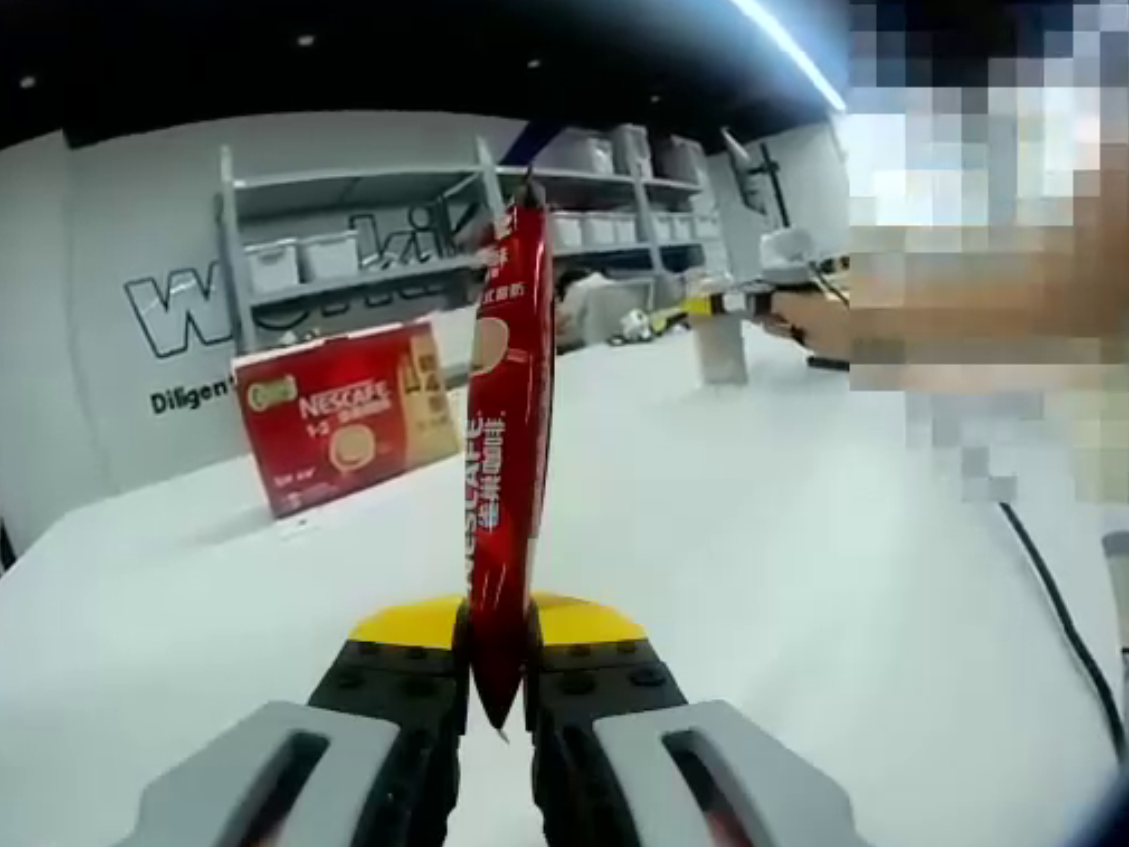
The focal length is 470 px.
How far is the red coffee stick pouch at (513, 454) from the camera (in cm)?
9.6
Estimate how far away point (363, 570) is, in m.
0.317
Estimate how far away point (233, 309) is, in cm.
228.6
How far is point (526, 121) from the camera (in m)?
3.654
